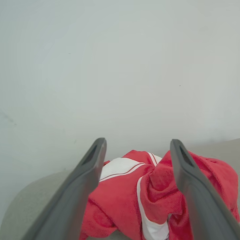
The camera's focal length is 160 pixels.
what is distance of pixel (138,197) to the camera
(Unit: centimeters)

The depth is 18.2 cm.

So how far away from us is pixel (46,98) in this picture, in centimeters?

Looks like 42.5 cm.

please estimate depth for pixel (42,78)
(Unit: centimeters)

Pixel (42,78) sits about 40.8 cm away.

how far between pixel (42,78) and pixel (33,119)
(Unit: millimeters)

Roughly 103 mm in a straight line.

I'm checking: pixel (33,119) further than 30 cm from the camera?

Yes.

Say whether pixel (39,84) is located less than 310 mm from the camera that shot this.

No.

